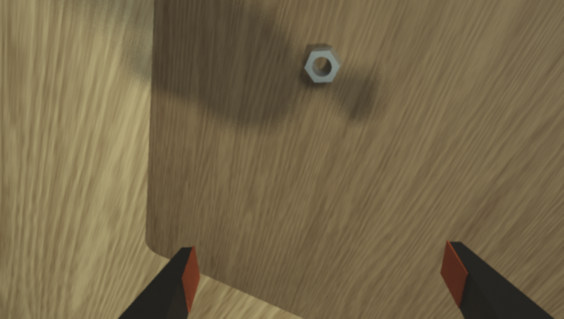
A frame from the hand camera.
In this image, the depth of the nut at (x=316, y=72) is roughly 23.5 cm.
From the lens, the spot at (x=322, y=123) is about 25.8 cm away.
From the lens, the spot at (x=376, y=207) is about 27.8 cm away.
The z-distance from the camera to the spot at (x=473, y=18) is 20.0 cm.
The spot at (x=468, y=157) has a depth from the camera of 23.8 cm.
